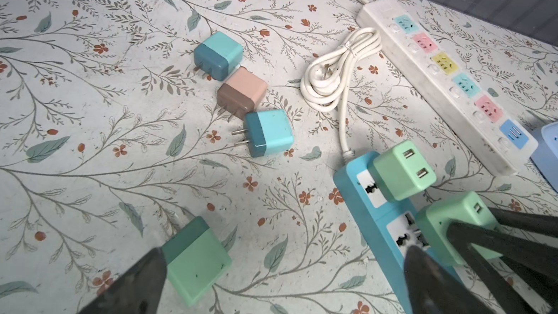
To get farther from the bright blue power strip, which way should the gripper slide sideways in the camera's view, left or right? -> Left
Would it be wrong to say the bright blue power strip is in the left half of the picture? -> Yes
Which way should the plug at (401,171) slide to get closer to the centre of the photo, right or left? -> Left
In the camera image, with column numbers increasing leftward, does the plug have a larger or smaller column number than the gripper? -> Smaller
